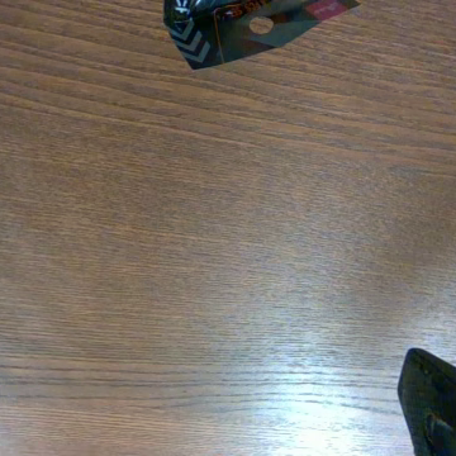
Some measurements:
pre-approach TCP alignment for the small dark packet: Right: 7 millimetres; up: 68 millimetres
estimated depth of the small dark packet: 170 millimetres
